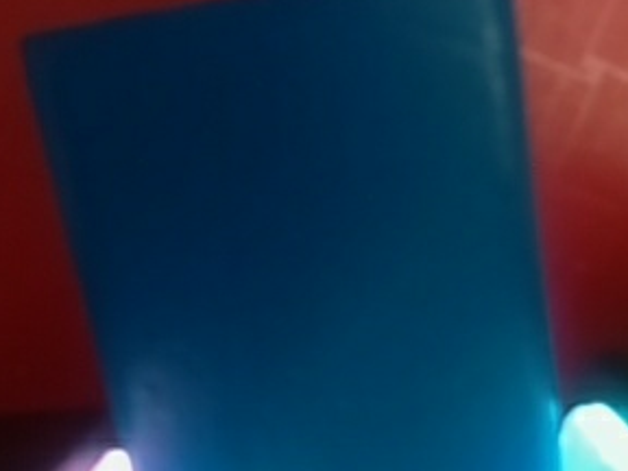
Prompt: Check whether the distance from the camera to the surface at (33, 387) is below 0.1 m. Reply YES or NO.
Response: YES

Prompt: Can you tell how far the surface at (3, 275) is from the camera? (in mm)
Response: 76 mm or so.

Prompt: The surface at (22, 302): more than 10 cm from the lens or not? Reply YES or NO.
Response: NO

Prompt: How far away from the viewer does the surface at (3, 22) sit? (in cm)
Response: About 7 cm.

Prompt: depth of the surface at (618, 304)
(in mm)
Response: 74 mm from the camera.

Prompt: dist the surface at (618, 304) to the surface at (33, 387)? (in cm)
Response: I get 6 cm.

